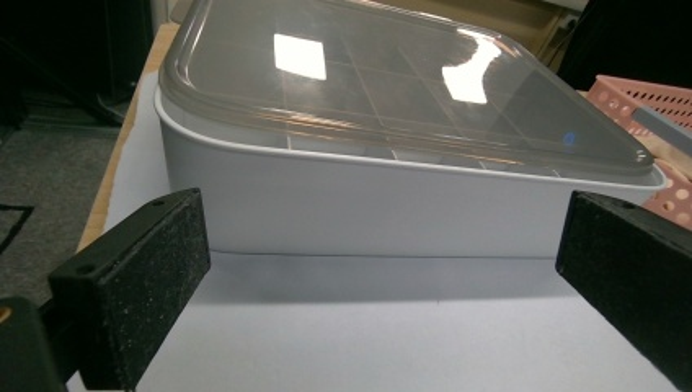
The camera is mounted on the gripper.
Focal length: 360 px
Is the distance from the camera to the surface at x=226, y=219 greater than the distance to the surface at x=115, y=26? Write 1 for yes and 0 for no. 0
camera to the surface at x=302, y=324 distance pls
In m, please. 0.176 m.
How far is the surface at x=377, y=245 from me, looking through this camera? In m, please. 0.207 m.
which of the surface at x=384, y=369 and the surface at x=505, y=247 does the camera see from farther away The surface at x=505, y=247.
